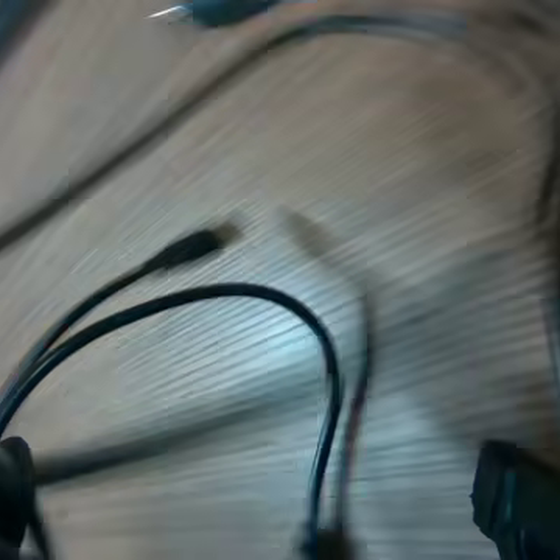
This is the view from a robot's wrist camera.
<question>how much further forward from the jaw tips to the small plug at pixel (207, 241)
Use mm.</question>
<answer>94 millimeters more.</answer>
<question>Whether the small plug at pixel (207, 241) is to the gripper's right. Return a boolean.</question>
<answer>False</answer>
